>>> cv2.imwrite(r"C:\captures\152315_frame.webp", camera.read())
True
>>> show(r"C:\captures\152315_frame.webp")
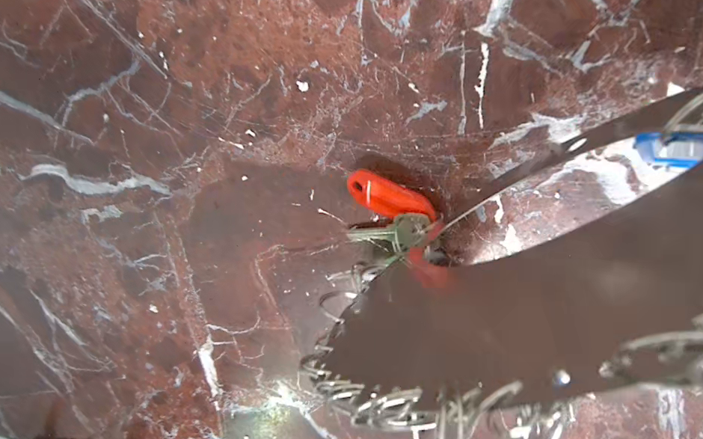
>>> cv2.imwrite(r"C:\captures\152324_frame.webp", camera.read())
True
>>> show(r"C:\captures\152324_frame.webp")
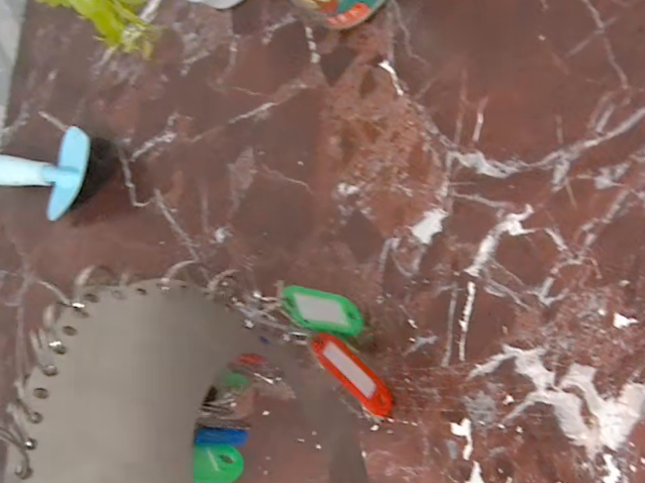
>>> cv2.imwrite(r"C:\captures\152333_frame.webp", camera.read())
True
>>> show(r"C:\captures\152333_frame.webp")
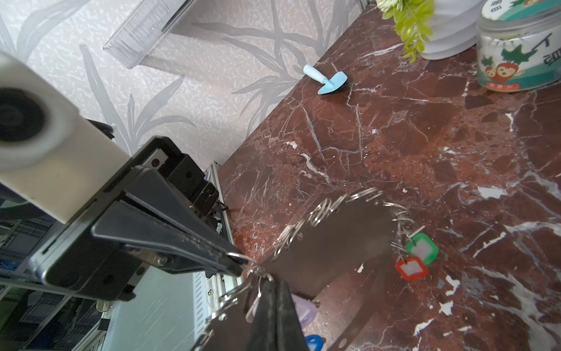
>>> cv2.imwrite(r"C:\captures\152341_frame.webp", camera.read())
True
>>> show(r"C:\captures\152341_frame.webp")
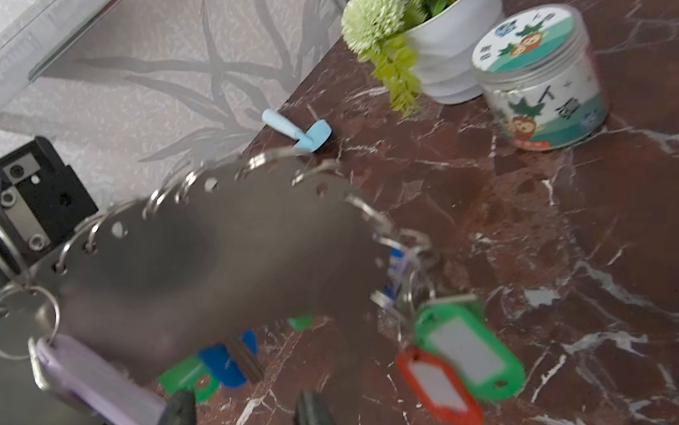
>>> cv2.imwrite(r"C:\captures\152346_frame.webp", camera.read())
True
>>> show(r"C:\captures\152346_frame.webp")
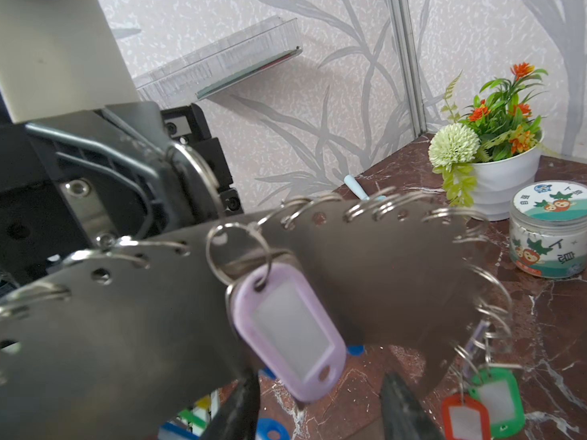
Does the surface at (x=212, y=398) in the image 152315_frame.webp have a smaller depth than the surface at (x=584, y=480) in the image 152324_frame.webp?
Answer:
no
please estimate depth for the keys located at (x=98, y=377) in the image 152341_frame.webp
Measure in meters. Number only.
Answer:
0.105
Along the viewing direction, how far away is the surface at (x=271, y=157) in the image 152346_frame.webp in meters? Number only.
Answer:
0.745
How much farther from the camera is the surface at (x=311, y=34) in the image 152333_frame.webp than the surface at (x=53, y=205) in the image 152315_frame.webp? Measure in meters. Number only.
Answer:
0.287
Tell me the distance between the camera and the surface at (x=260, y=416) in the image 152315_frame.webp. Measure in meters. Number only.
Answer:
0.355
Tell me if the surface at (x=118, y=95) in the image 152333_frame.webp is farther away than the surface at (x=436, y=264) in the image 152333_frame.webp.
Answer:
yes
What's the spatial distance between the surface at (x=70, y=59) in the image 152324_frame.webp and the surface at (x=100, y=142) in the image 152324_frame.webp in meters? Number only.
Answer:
0.111
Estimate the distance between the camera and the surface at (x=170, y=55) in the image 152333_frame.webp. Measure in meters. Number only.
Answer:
0.559
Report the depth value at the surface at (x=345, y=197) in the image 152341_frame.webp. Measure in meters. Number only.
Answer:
0.136
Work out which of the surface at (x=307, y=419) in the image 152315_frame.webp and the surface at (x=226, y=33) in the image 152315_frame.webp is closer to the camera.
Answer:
surface at (x=226, y=33) in the image 152315_frame.webp
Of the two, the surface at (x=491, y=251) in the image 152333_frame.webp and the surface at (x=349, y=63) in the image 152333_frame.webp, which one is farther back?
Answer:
surface at (x=349, y=63) in the image 152333_frame.webp
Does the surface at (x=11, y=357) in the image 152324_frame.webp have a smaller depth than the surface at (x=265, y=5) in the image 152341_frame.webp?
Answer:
yes
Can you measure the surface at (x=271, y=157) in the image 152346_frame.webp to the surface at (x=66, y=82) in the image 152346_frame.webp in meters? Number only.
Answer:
0.636
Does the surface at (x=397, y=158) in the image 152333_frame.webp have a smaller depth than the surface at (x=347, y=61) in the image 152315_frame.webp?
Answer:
no
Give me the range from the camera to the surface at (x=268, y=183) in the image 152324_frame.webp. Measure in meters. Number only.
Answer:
0.452
